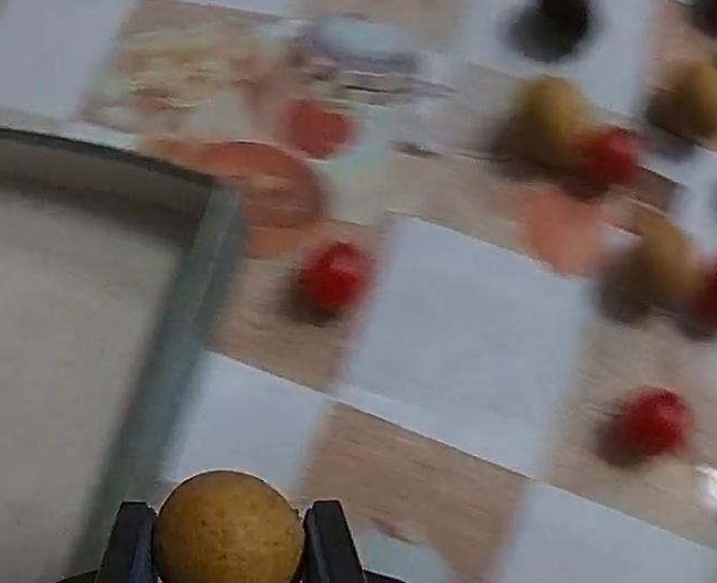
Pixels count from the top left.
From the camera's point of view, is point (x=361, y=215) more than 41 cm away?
nope

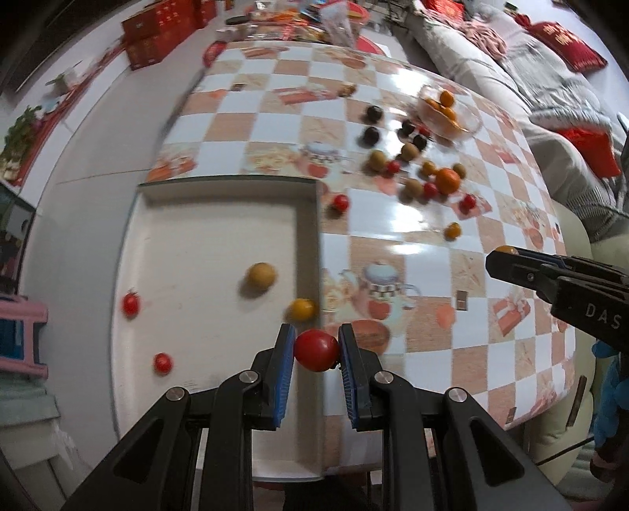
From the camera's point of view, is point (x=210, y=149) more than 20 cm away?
yep

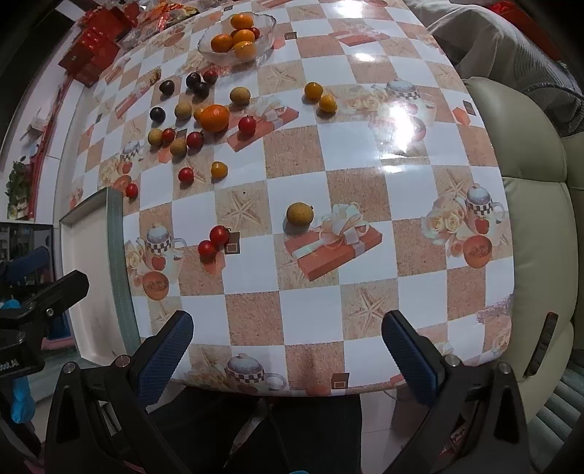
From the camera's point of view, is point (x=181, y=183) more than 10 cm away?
yep

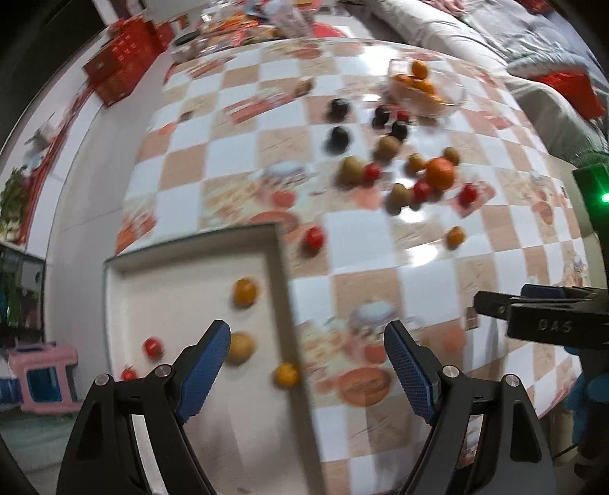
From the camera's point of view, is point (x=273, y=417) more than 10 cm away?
yep

